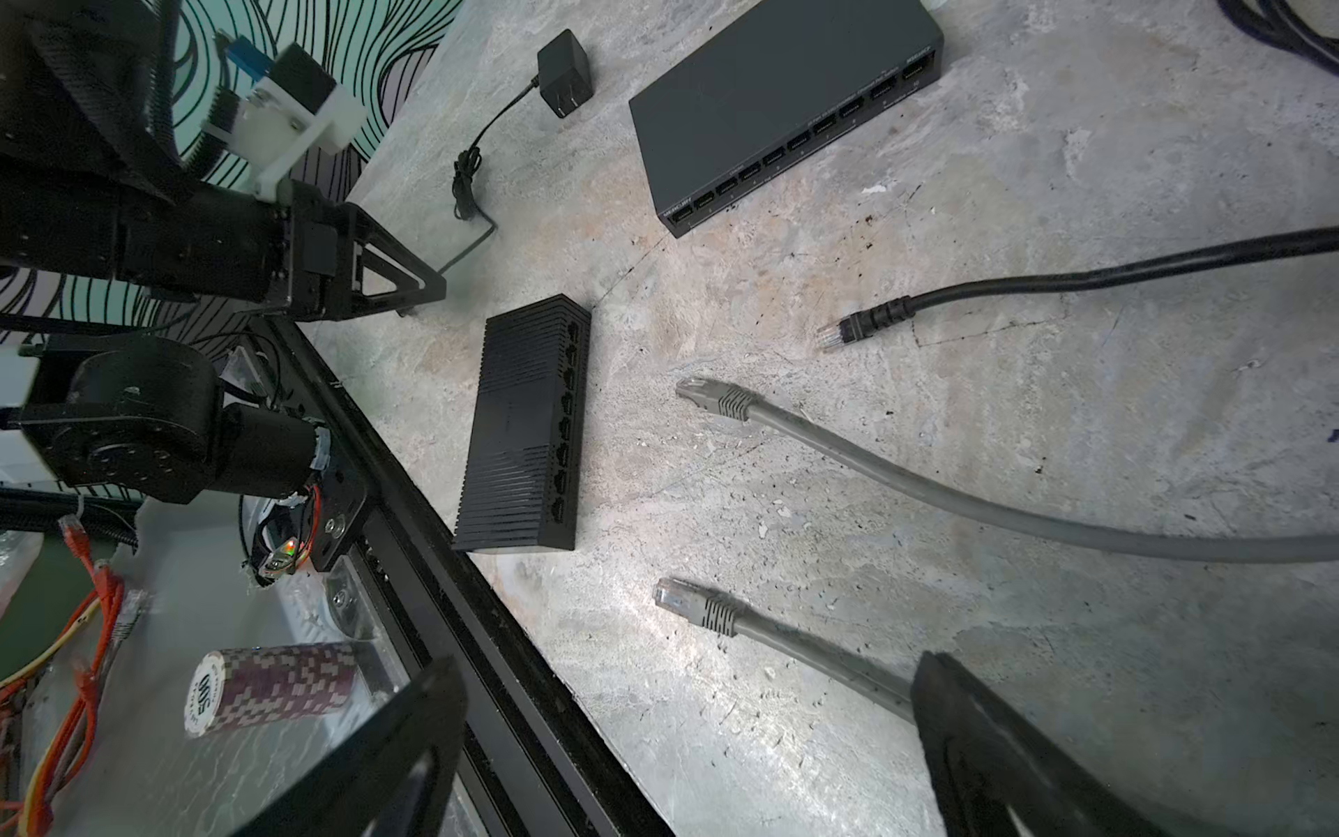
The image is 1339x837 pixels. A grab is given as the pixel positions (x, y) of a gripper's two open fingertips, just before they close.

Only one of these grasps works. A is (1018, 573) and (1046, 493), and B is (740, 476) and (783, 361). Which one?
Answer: B

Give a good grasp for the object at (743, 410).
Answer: [[806, 478], [832, 415]]

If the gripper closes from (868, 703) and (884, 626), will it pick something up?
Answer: No

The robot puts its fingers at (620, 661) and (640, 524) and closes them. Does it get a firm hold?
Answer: No

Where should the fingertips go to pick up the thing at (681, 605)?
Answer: [[735, 669], [757, 584]]

